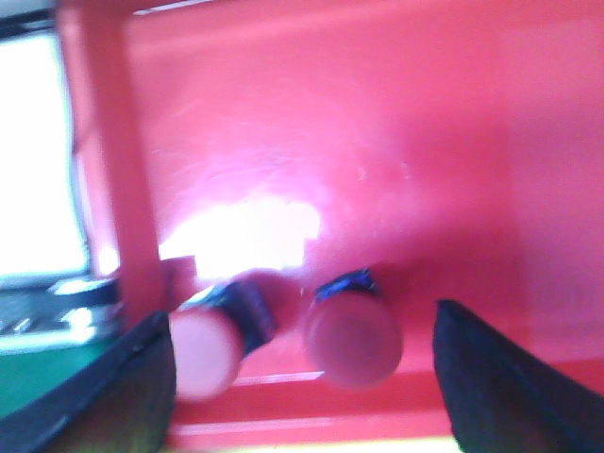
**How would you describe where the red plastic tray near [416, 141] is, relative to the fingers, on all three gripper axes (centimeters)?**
5.8 cm to the right, then 2.1 cm up, then 14.7 cm forward

